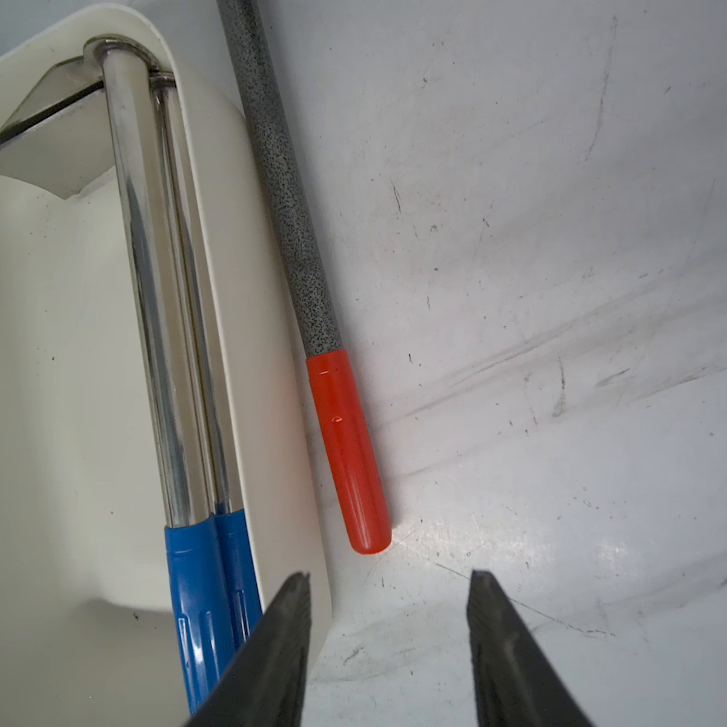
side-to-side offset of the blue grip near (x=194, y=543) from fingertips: Left by 4.1 in.
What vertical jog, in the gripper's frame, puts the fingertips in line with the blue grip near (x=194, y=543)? Down by 3.4 in.
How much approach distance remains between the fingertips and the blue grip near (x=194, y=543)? Around 3.5 in.
